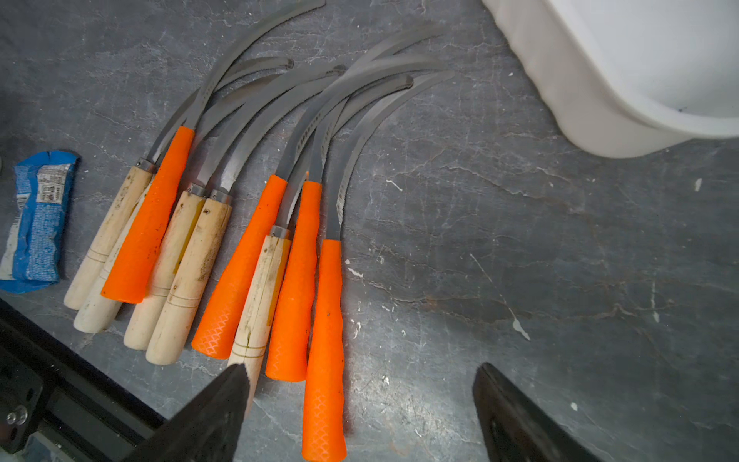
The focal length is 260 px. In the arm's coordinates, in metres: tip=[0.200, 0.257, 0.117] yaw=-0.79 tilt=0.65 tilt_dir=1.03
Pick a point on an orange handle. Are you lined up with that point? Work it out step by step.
Orange handle: at (219, 324)
Spot straight below the gripper: (389, 325)
Error right in the picture ≈ -0.132 m
Error up in the picture ≈ -0.001 m
Picture right, in the arm's axes = (cos(yaw), sin(yaw)) = (cos(-0.79), sin(-0.79)) = (0.704, -0.710)
Picture up, in the arm's axes = (-sin(yaw), cos(yaw)) = (0.710, 0.704)
Move = error right × picture right + error up × picture up = -0.132 × (0.704, -0.710) + (-0.001) × (0.710, 0.704) = (-0.094, 0.093) m
New position = tip + move = (0.200, 0.257) + (-0.094, 0.093) = (0.106, 0.350) m
Length of the move = √((-0.094)² + 0.093²) = 0.132 m
Lined up (within 0.02 m)? 0.132 ≥ 0.02, so no
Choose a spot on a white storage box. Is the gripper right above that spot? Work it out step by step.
White storage box: at (632, 66)
Spot straight below the gripper: (389, 325)
Error right in the picture ≈ 0.179 m
Error up in the picture ≈ 0.179 m
Picture right, in the arm's axes = (cos(yaw), sin(yaw)) = (cos(-0.79), sin(-0.79)) = (0.704, -0.710)
Picture up, in the arm's axes = (-sin(yaw), cos(yaw)) = (0.710, 0.704)
Move = error right × picture right + error up × picture up = 0.179 × (0.704, -0.710) + 0.179 × (0.710, 0.704) = (0.253, -0.001) m
New position = tip + move = (0.200, 0.257) + (0.253, -0.001) = (0.453, 0.256) m
Length of the move = √(0.253² + (-0.001)²) = 0.253 m
Lined up (within 0.02 m)? 0.253 ≥ 0.02, so no
